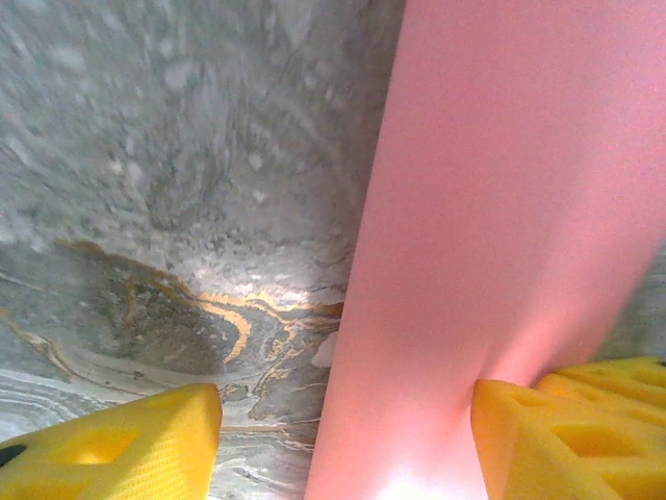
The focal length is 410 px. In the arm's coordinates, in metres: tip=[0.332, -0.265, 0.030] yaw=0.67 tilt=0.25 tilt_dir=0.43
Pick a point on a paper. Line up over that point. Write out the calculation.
Paper: pixel (500, 229)
Where the gripper would land: (335, 377)
Error right in the image: about 0.035 m
Error up in the image: about 0.037 m
Image right, in the arm's axes = (cos(yaw), sin(yaw)) = (cos(0.67), sin(0.67)) = (0.784, 0.621)
Image up, in the arm's axes = (-sin(yaw), cos(yaw)) = (-0.621, 0.784)
Move = error right * image right + error up * image up = 0.035 * (0.784, 0.621) + 0.037 * (-0.621, 0.784) = (0.004, 0.051) m
New position = tip + move = (0.332, -0.265) + (0.004, 0.051) = (0.336, -0.214) m
Length of the move = sqrt(0.004^2 + 0.051^2) = 0.051 m
Lined up already (within 0.02 m)? 0.051 >= 0.02, so no
